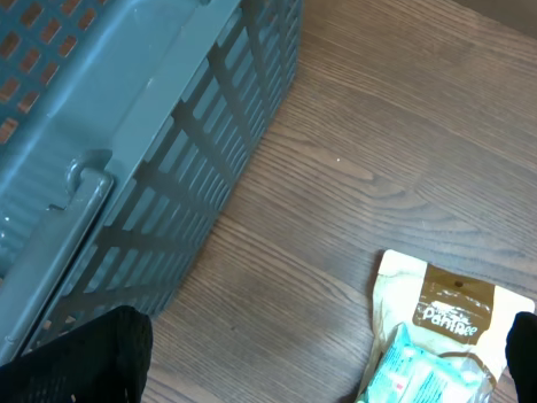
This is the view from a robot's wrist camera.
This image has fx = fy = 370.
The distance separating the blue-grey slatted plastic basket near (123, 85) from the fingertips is 17.2 inches.
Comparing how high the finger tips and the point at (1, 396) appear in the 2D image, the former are higher.
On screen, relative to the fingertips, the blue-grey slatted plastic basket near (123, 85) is higher.
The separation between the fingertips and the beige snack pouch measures 11.7 inches.
